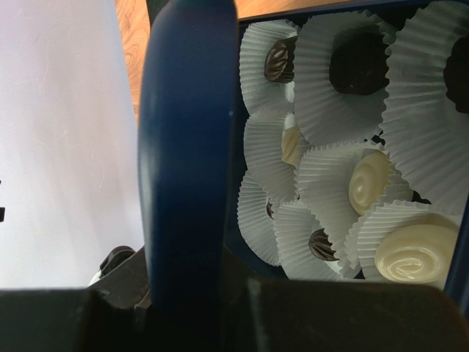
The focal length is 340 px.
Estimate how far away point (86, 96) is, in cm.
84.2
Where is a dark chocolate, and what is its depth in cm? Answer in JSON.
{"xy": [359, 68], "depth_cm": 16.9}
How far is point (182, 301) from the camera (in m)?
0.07
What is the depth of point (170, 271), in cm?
6.5
